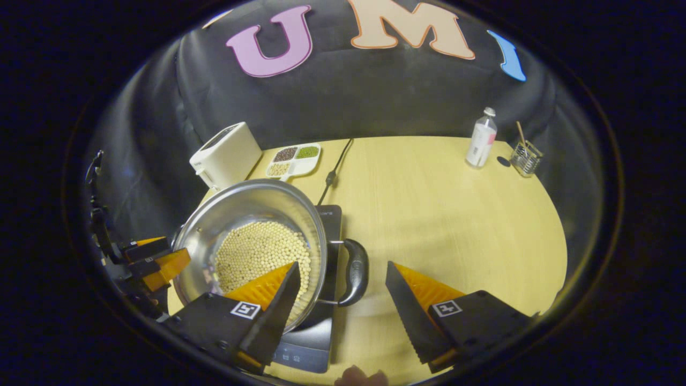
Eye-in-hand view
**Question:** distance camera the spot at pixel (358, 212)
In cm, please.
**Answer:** Estimated at 34.5 centimetres.

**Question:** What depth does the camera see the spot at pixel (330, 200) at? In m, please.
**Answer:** The spot at pixel (330, 200) sits about 0.378 metres away.

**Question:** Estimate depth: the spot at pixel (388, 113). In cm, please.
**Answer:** 47.3 centimetres from the camera.

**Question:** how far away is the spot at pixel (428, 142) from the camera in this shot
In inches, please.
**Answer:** Estimated at 19.4 inches.

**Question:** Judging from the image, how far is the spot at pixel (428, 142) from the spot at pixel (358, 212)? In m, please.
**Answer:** I get 0.376 metres.

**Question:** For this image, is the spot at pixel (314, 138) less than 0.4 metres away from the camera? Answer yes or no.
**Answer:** no

